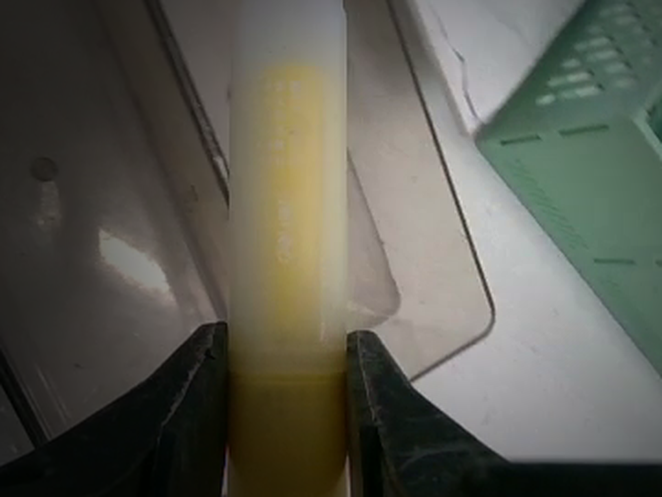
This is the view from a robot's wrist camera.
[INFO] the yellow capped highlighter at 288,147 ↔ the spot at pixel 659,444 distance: 35.3 centimetres.
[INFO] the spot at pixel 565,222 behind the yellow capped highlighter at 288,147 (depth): 20.3 centimetres.
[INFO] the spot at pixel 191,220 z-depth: 27.4 centimetres.
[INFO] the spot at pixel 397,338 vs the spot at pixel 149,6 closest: The spot at pixel 149,6.
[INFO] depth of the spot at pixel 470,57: 26.8 centimetres.
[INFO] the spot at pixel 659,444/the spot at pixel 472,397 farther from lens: The spot at pixel 659,444.
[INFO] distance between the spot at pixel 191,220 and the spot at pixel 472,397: 15.9 centimetres.
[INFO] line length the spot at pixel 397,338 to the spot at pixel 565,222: 9.9 centimetres.
